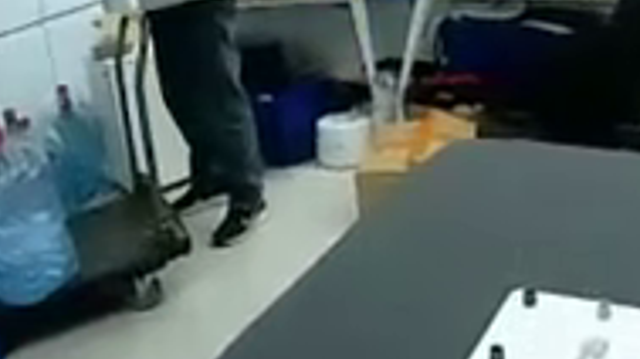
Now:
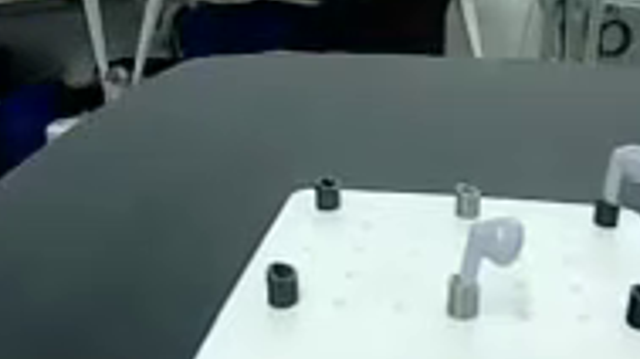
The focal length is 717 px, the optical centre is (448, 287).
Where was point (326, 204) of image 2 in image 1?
[528, 303]
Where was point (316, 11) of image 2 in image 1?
[568, 40]
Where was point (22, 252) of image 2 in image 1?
[354, 311]
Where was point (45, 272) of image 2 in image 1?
[370, 328]
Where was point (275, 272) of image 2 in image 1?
[494, 349]
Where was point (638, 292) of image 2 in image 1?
out of view
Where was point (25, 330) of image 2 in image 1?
out of view
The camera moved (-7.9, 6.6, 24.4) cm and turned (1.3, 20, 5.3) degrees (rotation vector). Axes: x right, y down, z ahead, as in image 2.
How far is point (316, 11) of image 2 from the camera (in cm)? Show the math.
In image 1: (568, 40)
Lens distortion: too large to triangulate
Estimated depth ≈ 210.7 cm
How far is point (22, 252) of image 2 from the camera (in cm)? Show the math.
In image 1: (354, 311)
Lens distortion: too large to triangulate
Estimated depth ≈ 28.2 cm
